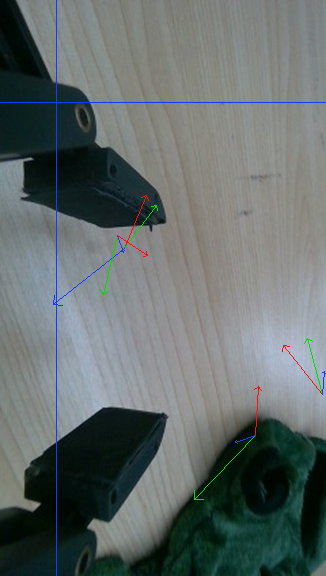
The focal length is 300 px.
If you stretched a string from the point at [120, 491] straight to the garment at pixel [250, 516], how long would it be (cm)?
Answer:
13.8 cm.
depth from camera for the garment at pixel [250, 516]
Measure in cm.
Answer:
16.6 cm.
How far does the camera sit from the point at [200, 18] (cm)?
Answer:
15.6 cm.
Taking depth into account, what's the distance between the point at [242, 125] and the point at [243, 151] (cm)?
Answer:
1.5 cm.
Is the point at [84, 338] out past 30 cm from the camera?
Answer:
No.
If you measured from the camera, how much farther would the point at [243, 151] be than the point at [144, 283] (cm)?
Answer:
2.7 cm.
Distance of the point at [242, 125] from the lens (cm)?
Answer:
17.8 cm.
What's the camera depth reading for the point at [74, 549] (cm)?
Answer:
6.1 cm.
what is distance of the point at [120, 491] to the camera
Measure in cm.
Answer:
7.1 cm.
